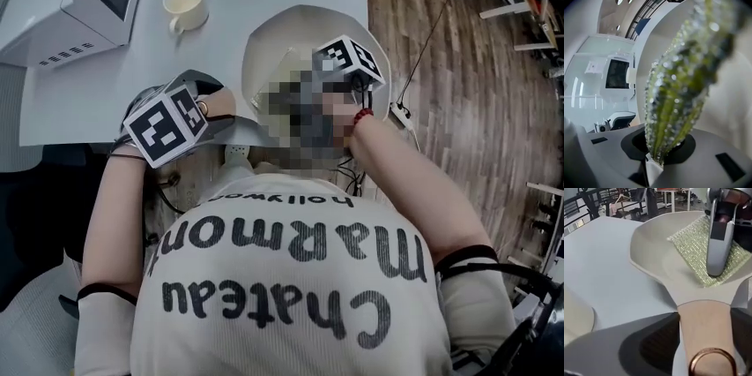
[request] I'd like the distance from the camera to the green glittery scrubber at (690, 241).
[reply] approximately 0.166 meters
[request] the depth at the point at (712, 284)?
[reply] approximately 0.137 meters
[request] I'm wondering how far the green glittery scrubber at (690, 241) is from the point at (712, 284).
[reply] approximately 0.085 meters
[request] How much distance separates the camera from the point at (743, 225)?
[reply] approximately 0.097 meters
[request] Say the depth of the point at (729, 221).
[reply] approximately 0.097 meters
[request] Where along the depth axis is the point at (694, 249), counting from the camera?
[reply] approximately 0.160 meters
